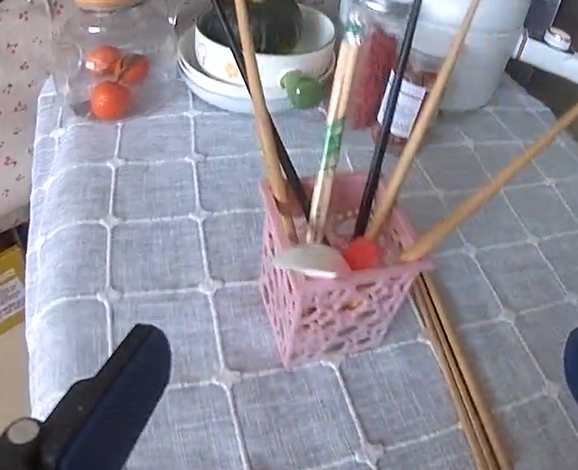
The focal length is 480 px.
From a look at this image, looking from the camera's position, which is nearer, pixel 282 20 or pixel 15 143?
pixel 282 20

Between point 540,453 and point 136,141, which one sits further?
point 136,141

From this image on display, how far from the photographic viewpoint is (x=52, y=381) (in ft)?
0.875

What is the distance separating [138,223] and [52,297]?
0.298 ft

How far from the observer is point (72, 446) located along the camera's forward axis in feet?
0.235

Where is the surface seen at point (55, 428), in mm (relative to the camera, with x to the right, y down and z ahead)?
(-44, 35, 74)

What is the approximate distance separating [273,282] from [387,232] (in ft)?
0.243

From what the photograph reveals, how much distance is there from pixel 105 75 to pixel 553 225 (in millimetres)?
461

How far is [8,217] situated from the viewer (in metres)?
0.528

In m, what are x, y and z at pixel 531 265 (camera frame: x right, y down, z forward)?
(0.206, 0.029, 0.368)

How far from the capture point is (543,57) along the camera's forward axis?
466mm

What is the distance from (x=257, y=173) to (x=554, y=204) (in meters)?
0.295

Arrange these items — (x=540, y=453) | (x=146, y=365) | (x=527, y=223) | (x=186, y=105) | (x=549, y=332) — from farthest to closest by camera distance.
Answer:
1. (x=186, y=105)
2. (x=527, y=223)
3. (x=549, y=332)
4. (x=540, y=453)
5. (x=146, y=365)

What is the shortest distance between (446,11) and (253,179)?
0.801ft

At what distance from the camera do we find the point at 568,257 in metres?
0.378

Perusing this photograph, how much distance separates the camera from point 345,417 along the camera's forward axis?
272 mm

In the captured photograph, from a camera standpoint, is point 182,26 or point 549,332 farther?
point 182,26

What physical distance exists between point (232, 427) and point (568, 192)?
0.404 metres

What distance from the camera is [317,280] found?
223 millimetres

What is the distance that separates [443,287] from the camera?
34.6 centimetres

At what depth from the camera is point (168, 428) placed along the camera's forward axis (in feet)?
0.846

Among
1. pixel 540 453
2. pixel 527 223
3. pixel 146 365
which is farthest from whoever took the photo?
pixel 527 223

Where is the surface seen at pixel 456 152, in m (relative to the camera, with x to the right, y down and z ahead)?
(0.172, -0.084, 0.464)
